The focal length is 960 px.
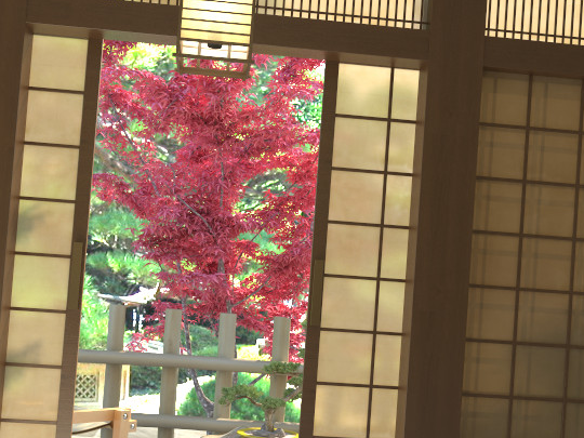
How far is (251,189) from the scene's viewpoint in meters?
10.7

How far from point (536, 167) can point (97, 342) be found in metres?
6.82

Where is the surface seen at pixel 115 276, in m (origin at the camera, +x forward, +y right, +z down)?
(10.35, -1.90, 0.62)

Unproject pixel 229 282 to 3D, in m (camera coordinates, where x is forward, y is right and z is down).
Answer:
(8.57, -0.55, 0.57)

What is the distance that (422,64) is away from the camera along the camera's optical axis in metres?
4.43

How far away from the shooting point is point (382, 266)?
4.48m

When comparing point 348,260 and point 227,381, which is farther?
point 227,381

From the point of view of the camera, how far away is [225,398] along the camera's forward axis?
250 inches

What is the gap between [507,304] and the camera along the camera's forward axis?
14.5 feet

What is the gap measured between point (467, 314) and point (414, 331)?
0.29 metres

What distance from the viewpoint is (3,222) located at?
4139 mm

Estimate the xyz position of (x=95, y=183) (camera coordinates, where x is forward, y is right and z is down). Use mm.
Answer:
(8125, -1656, -300)

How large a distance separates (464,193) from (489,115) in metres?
0.41

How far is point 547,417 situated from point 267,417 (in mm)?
2411

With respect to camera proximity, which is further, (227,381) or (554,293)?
(227,381)

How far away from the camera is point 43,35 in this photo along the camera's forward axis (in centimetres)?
440

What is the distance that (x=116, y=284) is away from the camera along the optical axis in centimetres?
1035

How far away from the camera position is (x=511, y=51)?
14.4ft

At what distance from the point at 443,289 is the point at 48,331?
1.79 meters

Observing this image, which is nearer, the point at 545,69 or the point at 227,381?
the point at 545,69

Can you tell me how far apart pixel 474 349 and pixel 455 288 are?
12.6 inches
